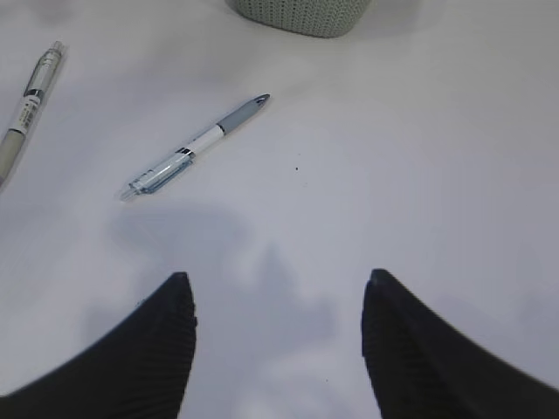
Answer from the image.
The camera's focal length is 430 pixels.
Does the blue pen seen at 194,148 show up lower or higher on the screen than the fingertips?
higher
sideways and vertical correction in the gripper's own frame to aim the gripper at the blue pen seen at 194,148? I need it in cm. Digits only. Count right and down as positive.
-6.0, 3.4
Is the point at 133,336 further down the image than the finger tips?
yes
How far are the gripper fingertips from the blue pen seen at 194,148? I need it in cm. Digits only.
23.2
